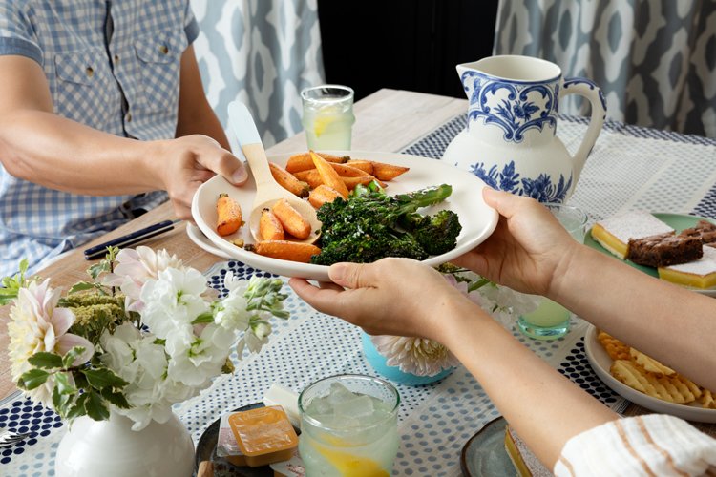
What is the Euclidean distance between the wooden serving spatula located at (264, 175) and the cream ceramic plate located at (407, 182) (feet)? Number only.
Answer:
0.5
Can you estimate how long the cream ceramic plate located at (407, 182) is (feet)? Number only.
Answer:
1.0
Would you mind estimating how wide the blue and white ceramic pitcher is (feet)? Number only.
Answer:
0.6
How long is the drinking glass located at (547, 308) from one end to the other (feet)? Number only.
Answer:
0.5
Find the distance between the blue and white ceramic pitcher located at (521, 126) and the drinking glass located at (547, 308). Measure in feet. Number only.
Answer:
0.7
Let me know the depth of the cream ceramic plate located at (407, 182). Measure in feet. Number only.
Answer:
4.4
